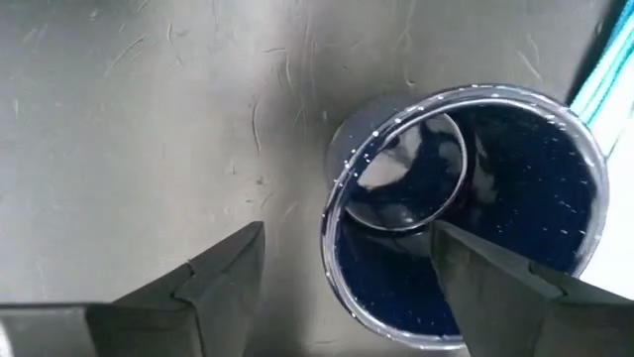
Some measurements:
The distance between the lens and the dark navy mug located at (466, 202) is 18.8 cm.
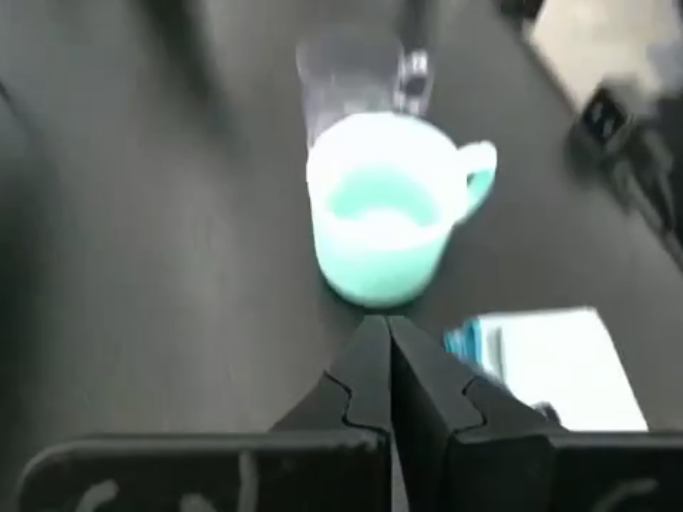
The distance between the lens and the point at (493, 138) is 39.7 cm.
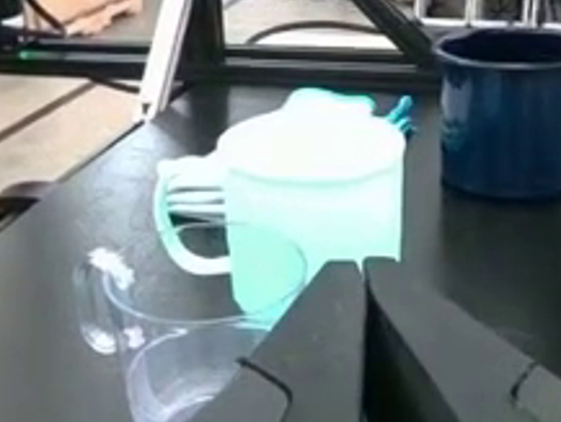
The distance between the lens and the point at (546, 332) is 40.5 cm.
